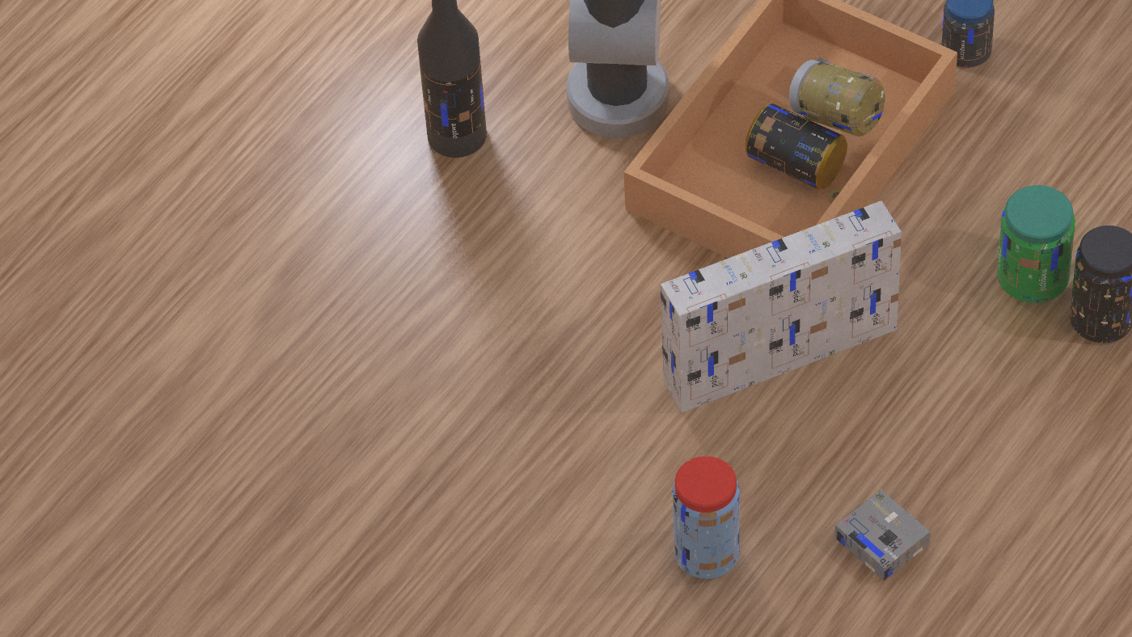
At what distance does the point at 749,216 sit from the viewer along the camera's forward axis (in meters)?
4.895

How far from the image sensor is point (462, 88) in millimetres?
4868

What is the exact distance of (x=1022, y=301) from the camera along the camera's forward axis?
4.795m

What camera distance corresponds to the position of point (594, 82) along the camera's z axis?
4951 millimetres

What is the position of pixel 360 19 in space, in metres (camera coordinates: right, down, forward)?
(-0.269, -0.391, 5.118)

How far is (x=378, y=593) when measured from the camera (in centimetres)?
458.4

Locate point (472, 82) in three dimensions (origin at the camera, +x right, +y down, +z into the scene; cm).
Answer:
(-11.6, -29.3, 487.4)

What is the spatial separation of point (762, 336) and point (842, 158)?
0.348 metres

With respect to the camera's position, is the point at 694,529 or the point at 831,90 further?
the point at 831,90

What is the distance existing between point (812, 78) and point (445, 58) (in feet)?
1.501

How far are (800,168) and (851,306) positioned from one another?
24.9 cm

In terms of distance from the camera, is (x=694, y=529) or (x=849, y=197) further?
(x=849, y=197)

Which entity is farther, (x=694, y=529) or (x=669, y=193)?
(x=669, y=193)

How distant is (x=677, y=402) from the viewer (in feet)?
15.501

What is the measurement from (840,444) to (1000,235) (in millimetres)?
328

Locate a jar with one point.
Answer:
(1103, 285)

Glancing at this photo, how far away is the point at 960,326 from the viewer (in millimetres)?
4784

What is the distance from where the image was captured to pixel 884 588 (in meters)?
4.562
